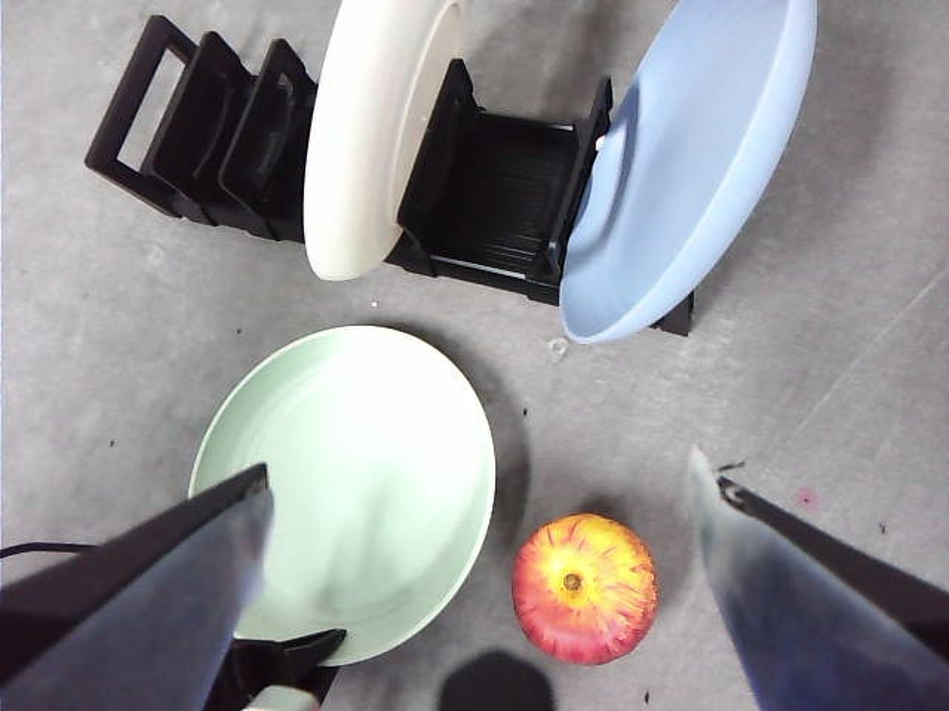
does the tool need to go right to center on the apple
yep

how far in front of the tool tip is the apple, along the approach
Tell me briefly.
The apple: 13.4 cm.

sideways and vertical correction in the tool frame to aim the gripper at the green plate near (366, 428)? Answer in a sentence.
Move 7.5 cm to the left and 12.5 cm down.

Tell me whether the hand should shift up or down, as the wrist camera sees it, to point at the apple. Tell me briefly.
In the picture, down.

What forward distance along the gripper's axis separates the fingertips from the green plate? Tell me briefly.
About 26.2 cm along the axis.

